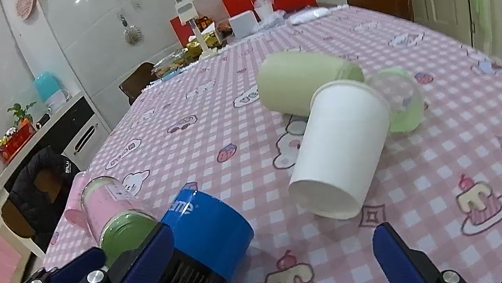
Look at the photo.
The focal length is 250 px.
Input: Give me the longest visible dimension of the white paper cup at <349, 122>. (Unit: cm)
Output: 10.6 centimeters.
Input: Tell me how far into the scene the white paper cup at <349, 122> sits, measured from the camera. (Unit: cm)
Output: 16.7 centimeters.
